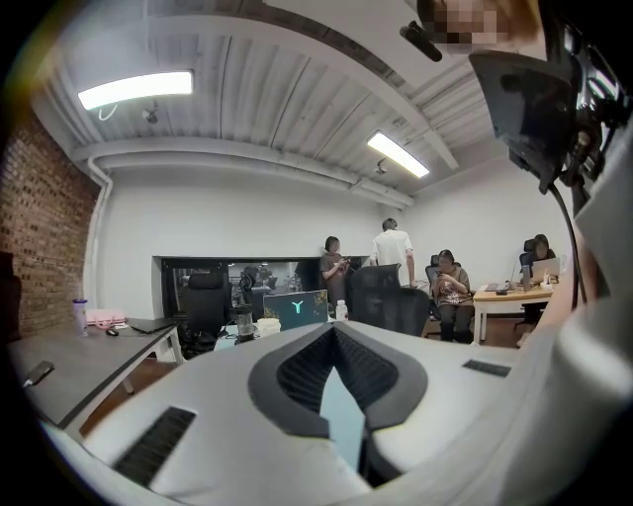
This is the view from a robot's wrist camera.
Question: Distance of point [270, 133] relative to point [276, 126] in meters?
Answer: 0.14m

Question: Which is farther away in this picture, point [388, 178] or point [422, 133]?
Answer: point [388, 178]

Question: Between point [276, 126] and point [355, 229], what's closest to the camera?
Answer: point [276, 126]

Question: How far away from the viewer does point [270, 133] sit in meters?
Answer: 1.55m

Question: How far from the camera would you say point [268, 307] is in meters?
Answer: 0.70m

